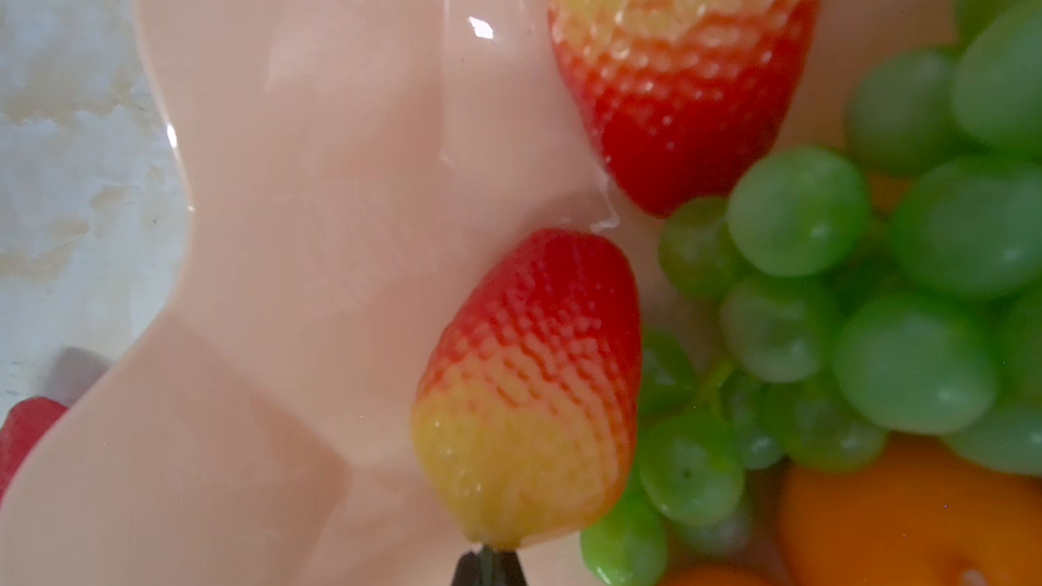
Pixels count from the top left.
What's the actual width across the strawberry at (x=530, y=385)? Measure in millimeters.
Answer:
~40 mm.
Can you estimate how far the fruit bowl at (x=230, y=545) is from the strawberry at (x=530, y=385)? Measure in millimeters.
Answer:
~67 mm.
